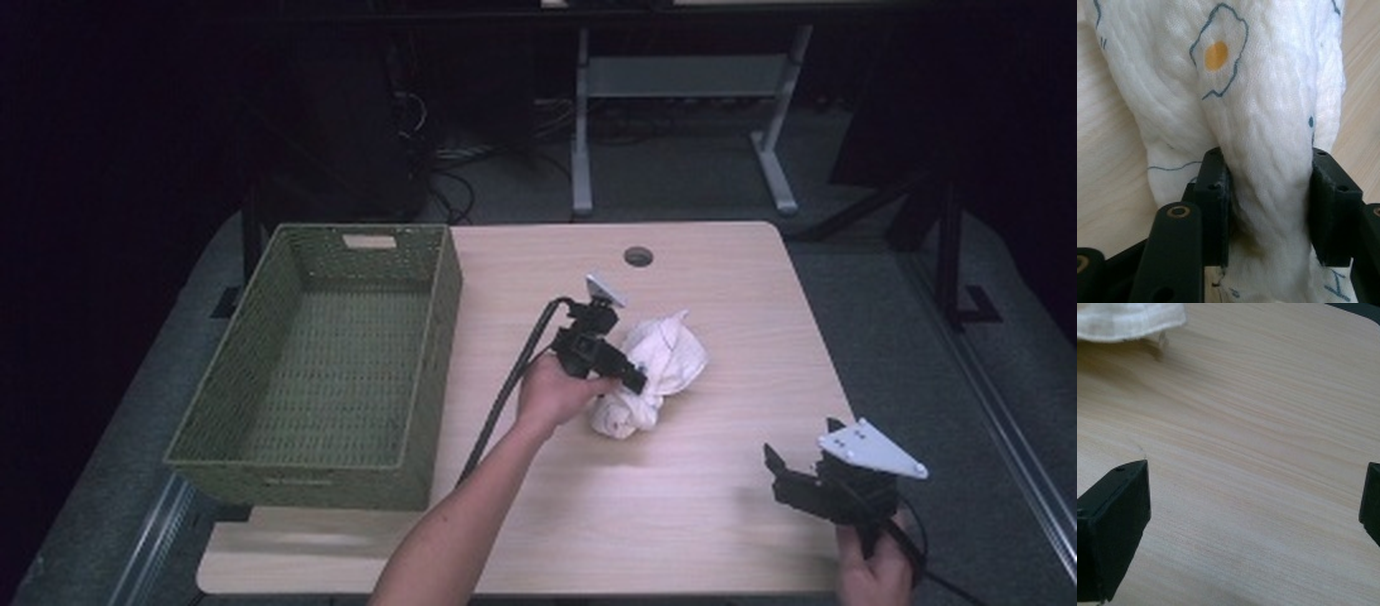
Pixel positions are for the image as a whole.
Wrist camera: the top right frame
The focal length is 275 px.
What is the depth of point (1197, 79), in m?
0.093
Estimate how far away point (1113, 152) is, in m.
0.130
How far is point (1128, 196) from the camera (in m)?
0.130
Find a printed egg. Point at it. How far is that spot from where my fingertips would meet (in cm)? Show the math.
Where the fingertips would meet: at (1264, 169), depth ≈ 11.4 cm
Printed egg: at (1217, 56), depth ≈ 8.3 cm
Ahead = object depth - fingertip depth = 8.3 - 11.4 = -3.1 cm
Right of the fingertips ≈ -1.7 cm
Down from the fingertips ≈ -3.7 cm
Total distance = sqrt(ahead^2 + right^2 + down^2) = sqrt((-3.1)^2 + (-1.7)^2 + (-3.7)^2) = 5.1 cm
